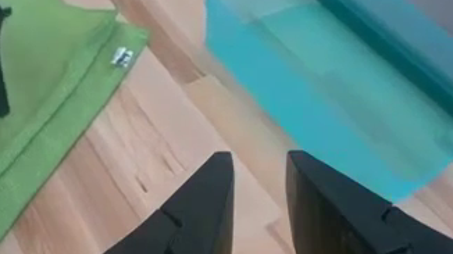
The image puts the white tag at pixel (122,57) at a depth of 43 cm.
The left/right displacement of the white tag at pixel (122,57) relative to the tool tip is 10 cm left.
Measured left/right from the fingertips, the green towel at pixel (78,65) sits 14 cm left.
Ignoring sideways offset, the green towel at pixel (78,65) is ahead of the fingertips along the gripper's pointing direction by 30 cm.
